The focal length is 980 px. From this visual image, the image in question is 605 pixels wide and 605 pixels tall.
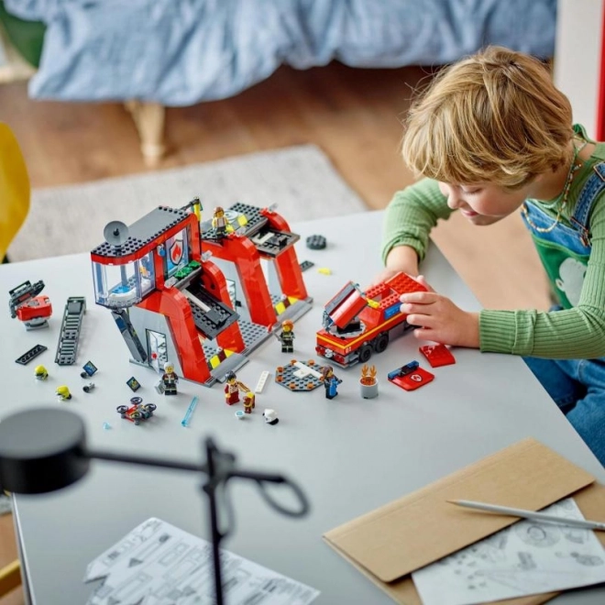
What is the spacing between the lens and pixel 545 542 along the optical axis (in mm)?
974

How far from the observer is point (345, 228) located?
154 centimetres

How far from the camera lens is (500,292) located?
241 cm

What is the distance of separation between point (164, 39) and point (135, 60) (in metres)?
0.11

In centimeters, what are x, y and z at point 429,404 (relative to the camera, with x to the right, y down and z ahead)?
(15, 12, 117)

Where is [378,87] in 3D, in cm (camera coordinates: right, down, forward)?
(27, -75, 343)

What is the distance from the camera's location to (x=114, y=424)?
1.15 m

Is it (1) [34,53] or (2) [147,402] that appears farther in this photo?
(1) [34,53]

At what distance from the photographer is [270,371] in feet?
4.07

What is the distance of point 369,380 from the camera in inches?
46.4

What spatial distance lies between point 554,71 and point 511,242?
0.72 metres

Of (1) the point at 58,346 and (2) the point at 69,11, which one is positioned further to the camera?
(2) the point at 69,11

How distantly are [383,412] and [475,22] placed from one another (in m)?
2.14

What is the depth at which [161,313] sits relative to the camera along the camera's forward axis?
1.20m

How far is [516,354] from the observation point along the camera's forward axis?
1251 millimetres

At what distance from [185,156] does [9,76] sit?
778 mm

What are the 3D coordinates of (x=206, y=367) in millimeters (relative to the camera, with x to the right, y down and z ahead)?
(-120, 81, 1222)

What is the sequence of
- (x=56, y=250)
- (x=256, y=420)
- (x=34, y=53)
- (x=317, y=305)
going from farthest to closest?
(x=34, y=53) → (x=56, y=250) → (x=317, y=305) → (x=256, y=420)

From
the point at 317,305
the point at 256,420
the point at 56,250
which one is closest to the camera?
the point at 256,420

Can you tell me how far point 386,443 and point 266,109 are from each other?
7.71 ft

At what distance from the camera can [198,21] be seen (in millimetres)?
2961

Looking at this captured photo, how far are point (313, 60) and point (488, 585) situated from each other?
230 centimetres

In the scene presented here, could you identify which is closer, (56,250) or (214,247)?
(214,247)
